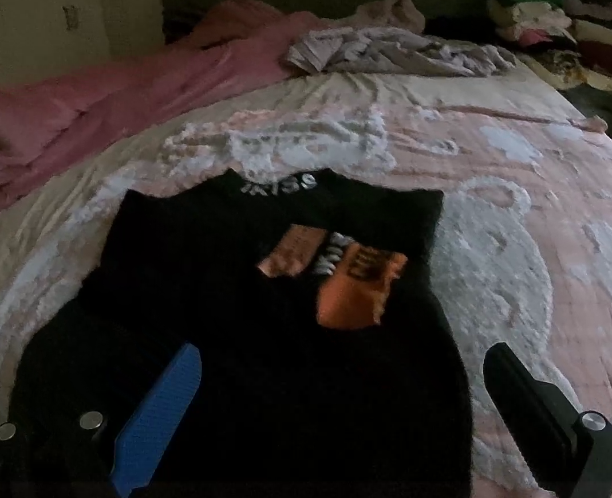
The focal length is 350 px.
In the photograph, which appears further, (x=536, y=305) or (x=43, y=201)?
(x=43, y=201)

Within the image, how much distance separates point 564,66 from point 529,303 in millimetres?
1499

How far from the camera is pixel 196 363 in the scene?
0.114 meters

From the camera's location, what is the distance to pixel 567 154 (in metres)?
0.438

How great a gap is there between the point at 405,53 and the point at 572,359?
0.953 m

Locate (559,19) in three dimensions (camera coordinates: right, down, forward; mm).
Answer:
(1128, -1075, 1035)

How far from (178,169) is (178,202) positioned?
0.482 feet

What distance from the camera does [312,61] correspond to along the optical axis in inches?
38.35

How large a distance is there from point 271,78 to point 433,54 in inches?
19.33

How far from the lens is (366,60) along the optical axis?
940mm

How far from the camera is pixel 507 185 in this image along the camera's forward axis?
0.388 m

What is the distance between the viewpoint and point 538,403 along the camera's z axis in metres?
0.068

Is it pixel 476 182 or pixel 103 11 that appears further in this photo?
pixel 103 11

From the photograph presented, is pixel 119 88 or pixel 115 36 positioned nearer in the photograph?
pixel 119 88

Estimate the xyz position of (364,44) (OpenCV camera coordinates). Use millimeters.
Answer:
(175, -661, 986)

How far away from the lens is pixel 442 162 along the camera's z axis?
45.3 cm

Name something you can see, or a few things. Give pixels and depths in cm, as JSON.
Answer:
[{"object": "black shirt", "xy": [253, 360], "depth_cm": 24.7}, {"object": "pink bedspread", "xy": [603, 273], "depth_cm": 24.7}]

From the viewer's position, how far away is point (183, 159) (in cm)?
58.7
